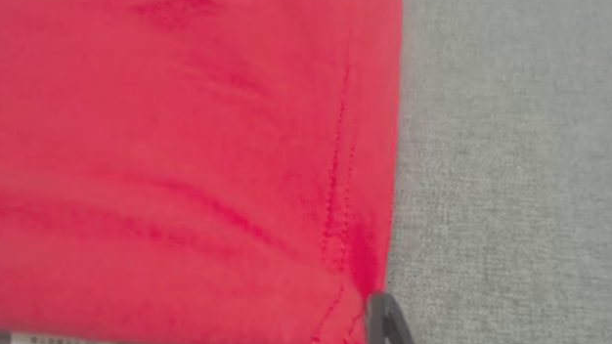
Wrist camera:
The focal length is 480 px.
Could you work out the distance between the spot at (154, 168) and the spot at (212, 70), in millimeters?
About 38 mm.
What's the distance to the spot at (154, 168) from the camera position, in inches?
About 5.4 in.
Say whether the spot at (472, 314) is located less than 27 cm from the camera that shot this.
Yes.
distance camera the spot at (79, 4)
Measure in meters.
About 0.179 m.
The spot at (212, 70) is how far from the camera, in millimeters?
About 158 mm.
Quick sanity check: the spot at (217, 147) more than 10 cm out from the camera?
Yes.
